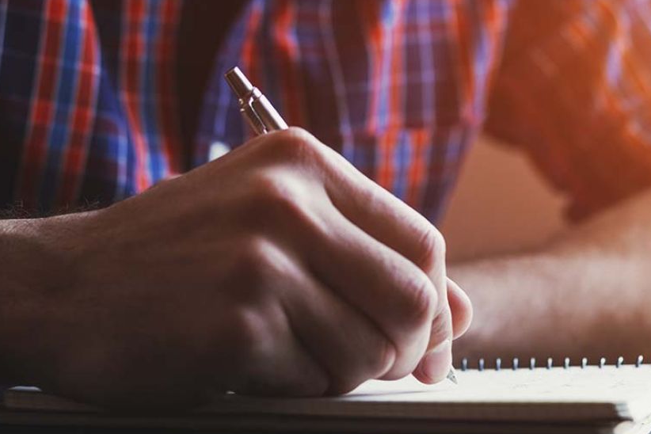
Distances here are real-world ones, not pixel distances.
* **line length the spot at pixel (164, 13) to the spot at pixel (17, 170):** 11 cm.
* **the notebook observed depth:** 50 cm.
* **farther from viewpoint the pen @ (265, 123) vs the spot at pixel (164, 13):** The spot at pixel (164, 13).
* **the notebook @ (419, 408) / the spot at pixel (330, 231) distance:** 6 cm.
